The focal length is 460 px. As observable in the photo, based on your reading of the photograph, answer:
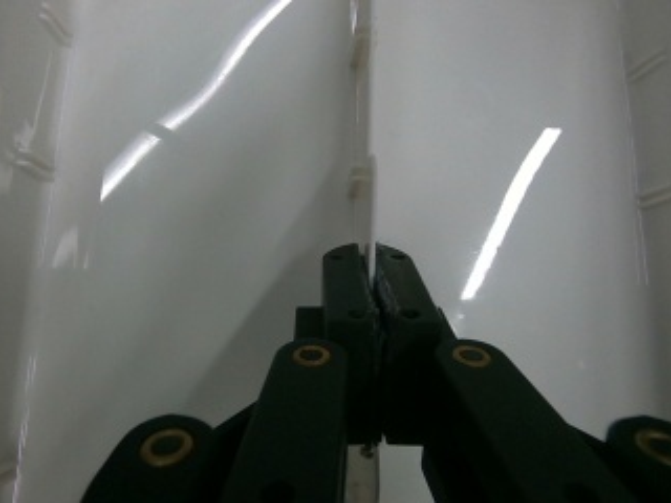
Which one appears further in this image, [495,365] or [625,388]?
[625,388]

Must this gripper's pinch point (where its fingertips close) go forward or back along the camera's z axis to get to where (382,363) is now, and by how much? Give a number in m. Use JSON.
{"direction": "back", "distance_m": 0.030}

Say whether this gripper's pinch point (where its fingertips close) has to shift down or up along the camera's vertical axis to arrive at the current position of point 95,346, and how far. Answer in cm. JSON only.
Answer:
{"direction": "down", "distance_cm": 2.7}

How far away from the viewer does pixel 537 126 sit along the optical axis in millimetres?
189

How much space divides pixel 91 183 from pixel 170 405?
0.088m

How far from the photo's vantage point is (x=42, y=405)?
0.517ft

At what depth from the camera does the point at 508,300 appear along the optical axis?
7.01 inches

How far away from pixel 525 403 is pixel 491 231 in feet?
0.413

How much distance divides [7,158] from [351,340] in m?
0.132

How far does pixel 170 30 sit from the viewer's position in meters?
0.179

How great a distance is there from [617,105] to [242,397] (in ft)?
0.630

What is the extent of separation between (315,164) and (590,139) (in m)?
0.114

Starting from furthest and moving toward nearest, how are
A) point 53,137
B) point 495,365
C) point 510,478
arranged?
point 53,137 → point 495,365 → point 510,478

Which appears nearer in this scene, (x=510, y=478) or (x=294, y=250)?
(x=510, y=478)

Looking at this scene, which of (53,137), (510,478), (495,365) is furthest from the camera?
(53,137)

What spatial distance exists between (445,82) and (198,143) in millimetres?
103

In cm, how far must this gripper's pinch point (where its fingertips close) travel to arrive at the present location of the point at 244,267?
7.0

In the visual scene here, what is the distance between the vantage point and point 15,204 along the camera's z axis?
14.8cm

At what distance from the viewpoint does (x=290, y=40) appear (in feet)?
0.600

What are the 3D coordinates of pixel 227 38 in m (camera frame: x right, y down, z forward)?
(-0.043, -0.085, 0.181)

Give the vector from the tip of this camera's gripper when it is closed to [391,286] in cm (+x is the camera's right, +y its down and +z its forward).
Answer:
(0.5, 0.0, -1.9)

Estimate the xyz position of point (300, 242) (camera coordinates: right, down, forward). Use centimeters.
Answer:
(-1.3, -0.4, 17.3)

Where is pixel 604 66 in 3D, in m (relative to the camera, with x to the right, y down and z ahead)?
(0.114, -0.079, 0.195)

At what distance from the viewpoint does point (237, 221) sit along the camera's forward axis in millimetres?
172

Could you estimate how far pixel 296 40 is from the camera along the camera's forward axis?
0.183 metres

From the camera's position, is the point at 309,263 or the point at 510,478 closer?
the point at 510,478

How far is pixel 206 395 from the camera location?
0.534 feet
